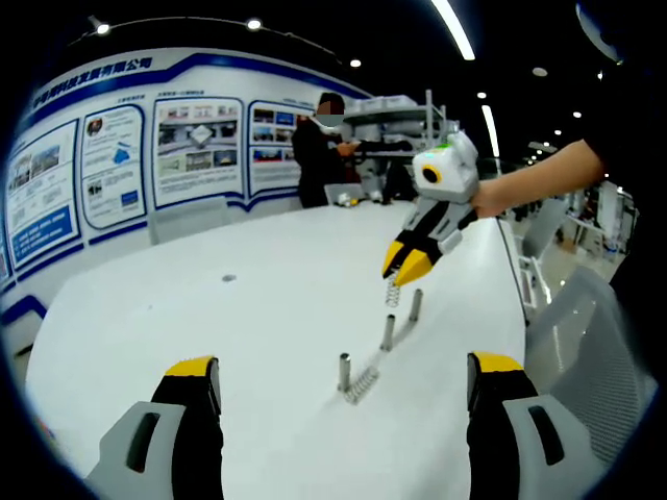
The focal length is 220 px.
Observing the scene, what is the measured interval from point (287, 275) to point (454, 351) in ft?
1.263

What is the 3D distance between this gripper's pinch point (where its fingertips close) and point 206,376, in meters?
0.075

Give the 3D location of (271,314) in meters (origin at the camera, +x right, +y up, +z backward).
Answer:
(-0.118, -0.102, -0.365)

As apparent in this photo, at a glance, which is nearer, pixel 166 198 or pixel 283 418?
pixel 283 418

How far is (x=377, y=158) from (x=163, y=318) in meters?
2.904

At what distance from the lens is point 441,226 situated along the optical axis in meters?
0.241

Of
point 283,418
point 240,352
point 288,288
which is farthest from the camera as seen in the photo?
point 288,288

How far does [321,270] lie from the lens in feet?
1.751

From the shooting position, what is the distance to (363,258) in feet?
1.973

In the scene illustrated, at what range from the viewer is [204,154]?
1.657 meters

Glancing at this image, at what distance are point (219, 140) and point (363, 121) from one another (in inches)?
77.98

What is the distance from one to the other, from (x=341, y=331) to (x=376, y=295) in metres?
0.127

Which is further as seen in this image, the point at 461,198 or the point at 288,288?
the point at 288,288

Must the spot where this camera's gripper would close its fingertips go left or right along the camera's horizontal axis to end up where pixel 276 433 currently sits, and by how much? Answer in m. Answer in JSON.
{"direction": "left", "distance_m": 0.067}

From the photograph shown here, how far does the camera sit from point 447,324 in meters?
0.329

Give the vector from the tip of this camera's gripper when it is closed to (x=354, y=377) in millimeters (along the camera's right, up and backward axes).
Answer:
(16, -92, -128)

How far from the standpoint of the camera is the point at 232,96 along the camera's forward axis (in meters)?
1.624

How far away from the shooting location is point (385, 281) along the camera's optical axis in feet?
1.568

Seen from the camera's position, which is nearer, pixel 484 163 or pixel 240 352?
pixel 240 352

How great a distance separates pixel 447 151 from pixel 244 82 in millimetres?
2487

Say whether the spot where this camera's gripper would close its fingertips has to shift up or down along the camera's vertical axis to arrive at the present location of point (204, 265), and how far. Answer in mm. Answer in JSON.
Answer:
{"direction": "up", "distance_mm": 31}

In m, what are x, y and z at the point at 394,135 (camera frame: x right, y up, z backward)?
(0.681, 1.470, -2.378)

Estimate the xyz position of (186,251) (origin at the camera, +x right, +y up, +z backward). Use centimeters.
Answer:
(-54.8, 1.4, -65.7)

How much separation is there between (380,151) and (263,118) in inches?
55.03

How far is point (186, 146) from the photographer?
148.6cm

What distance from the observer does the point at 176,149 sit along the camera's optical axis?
1.427m

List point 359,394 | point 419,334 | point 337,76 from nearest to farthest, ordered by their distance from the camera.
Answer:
point 359,394 < point 419,334 < point 337,76
